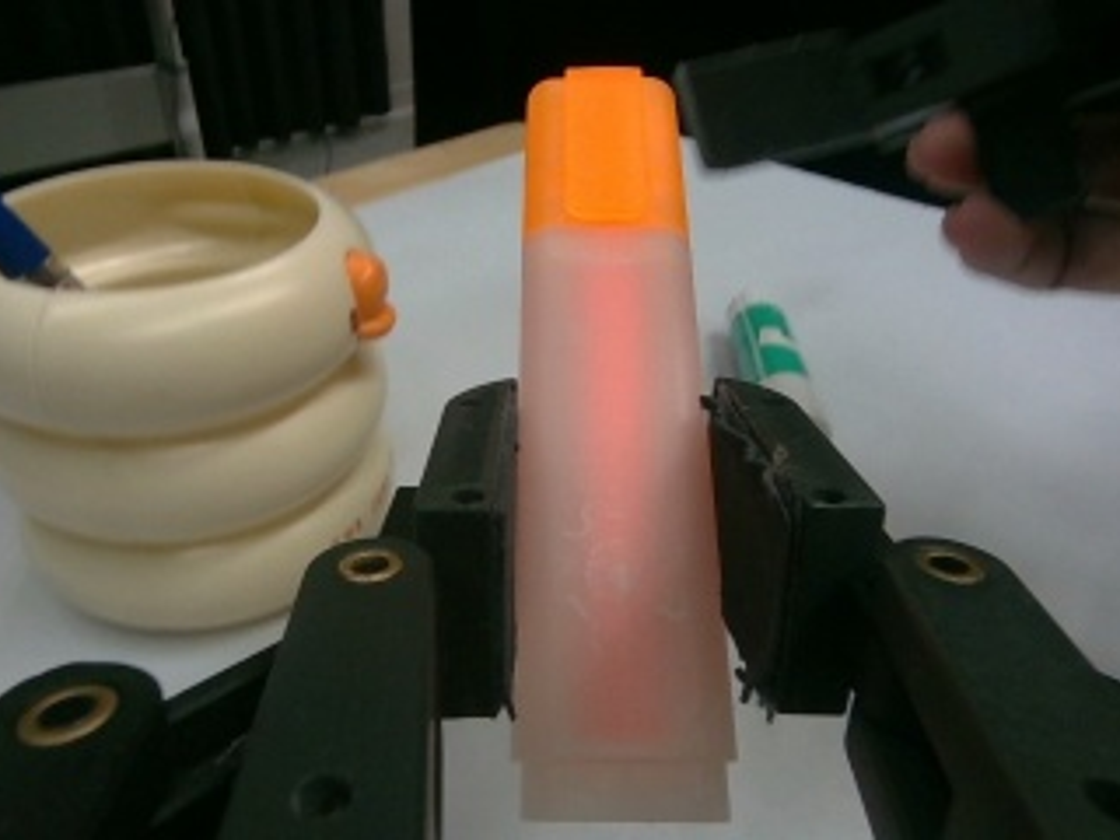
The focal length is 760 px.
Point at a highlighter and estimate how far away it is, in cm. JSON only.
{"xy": [621, 733], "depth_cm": 7.9}
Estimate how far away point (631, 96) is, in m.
0.110
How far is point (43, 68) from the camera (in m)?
1.659
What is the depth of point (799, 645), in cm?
7.6
